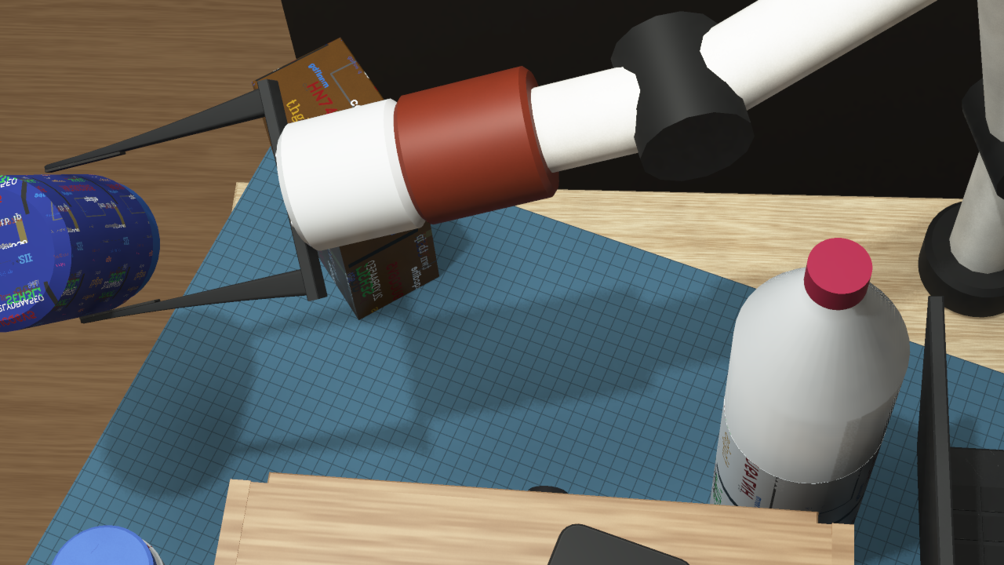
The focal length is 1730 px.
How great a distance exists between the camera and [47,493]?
1.976 meters

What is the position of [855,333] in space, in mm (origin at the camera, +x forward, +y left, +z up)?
(823, -168, -24)

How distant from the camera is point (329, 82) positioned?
1056mm

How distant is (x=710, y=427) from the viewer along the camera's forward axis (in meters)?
1.104

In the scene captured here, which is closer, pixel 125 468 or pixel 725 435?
pixel 725 435

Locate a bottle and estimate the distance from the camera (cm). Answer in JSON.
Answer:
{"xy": [810, 388], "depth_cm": 84.0}

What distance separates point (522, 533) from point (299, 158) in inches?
8.85

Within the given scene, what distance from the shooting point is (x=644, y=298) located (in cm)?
115.2

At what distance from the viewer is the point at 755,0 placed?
136.4 centimetres

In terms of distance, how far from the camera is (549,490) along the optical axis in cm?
98.4

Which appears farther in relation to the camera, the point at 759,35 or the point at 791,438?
the point at 791,438

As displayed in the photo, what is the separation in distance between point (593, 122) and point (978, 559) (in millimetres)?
403

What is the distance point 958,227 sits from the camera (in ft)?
3.595

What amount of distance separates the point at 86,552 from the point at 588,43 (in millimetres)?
655

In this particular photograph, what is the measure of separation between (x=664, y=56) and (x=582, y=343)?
0.350 meters

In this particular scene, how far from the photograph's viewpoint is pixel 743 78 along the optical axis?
0.819 metres

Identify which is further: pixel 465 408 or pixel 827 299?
pixel 465 408

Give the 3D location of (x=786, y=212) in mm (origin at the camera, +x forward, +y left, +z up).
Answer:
(1179, -194, 48)
